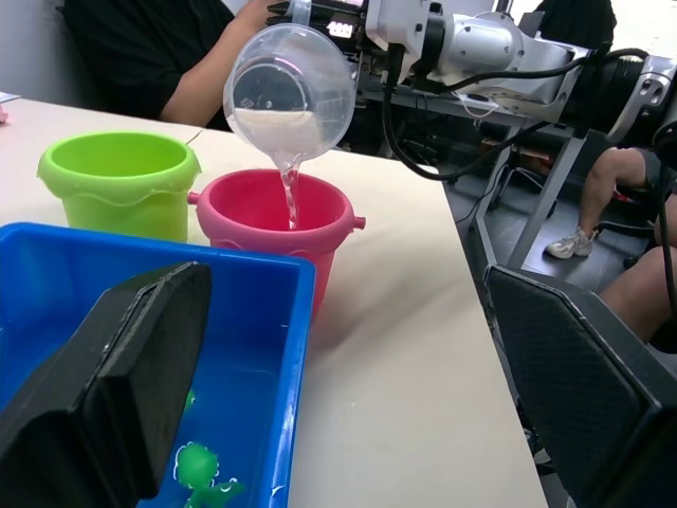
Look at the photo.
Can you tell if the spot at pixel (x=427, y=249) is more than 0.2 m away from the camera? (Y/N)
Y
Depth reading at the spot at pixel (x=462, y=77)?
0.353 m
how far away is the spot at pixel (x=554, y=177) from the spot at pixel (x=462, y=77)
1.035 m
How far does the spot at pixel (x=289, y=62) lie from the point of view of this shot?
0.282 m
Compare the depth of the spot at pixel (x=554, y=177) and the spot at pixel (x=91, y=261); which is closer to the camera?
the spot at pixel (x=91, y=261)
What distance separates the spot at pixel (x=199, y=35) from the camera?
0.919 m
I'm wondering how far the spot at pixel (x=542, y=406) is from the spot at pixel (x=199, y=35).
1.045 m
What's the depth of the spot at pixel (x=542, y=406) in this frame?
0.078 m
